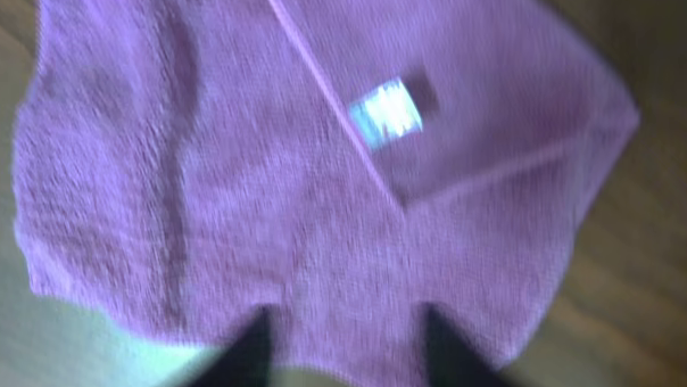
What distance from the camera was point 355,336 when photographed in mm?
200

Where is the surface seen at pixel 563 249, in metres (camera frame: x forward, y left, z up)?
(0.186, -0.112, -0.029)

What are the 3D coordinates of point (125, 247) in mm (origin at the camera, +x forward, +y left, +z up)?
(198, 117, -29)

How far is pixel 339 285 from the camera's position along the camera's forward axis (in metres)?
0.195

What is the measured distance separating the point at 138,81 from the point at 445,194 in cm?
16.2

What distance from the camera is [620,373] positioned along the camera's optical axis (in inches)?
7.74

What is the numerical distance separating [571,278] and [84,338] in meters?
0.270

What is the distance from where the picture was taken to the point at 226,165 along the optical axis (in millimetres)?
186

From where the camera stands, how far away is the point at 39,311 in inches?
8.18

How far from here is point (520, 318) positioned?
194 mm

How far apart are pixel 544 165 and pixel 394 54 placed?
3.56 inches

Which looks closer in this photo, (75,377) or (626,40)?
(626,40)

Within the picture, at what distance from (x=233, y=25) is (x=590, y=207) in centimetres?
19.5

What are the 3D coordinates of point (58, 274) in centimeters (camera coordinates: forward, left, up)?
(20.3, 15.8, -4.5)

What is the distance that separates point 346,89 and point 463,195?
0.254ft

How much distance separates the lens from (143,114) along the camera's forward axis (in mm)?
184

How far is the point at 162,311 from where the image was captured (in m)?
0.204

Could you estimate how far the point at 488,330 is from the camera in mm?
196

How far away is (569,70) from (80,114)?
0.239 metres

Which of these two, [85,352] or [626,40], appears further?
[85,352]
